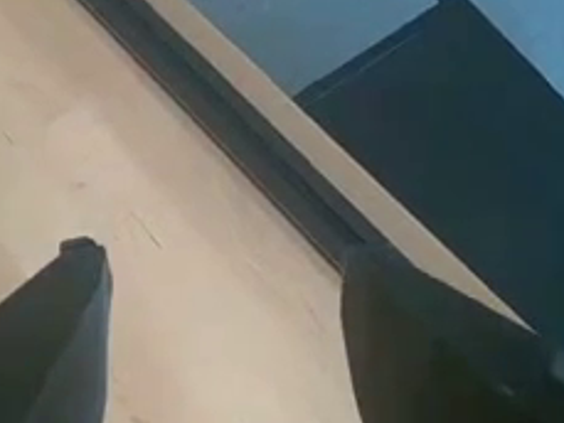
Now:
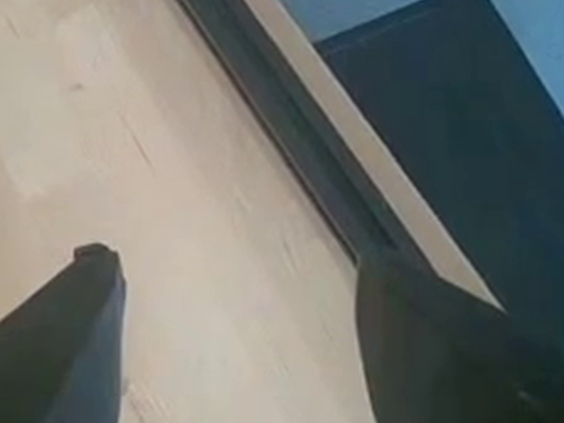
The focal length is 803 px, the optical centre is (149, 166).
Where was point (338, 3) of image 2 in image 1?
[334, 37]
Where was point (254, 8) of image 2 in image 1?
[231, 79]
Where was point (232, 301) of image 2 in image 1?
[262, 367]
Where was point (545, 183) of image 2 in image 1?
out of view
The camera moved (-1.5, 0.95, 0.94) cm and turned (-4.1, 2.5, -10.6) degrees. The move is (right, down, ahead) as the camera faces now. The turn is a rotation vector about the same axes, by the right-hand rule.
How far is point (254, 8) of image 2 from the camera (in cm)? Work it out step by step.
In image 1: (231, 79)
Lens distortion: small
Without the rotation = (231, 79) rotated by (4.1, -2.5, 10.6) degrees = (217, 35)
Parallax in x = 217 - 254 = -37 px
Pixels from centre = 217 - 149 = 68 px
Depth = (focal length * move right - pixels from centre * move ahead) / parallax = (803 * (-1.5) - 68 * 0.94) / (-37) = (-1204.5 - 63.92) / (-37) = -1268.42 / (-37) = 34.3 cm
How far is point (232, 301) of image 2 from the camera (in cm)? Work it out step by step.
In image 1: (262, 367)
Lens distortion: small
Without the rotation = (262, 367) rotated by (4.1, -2.5, 10.6) degrees = (192, 320)
Parallax in x = 192 - 232 = -40 px
Pixels from centre = 192 - 149 = 43 px
Depth = (focal length * move right - pixels from centre * move ahead) / parallax = (803 * (-1.5) - 43 * 0.94) / (-40) = (-1204.5 - 40.42) / (-40) = -1244.92 / (-40) = 31.1 cm
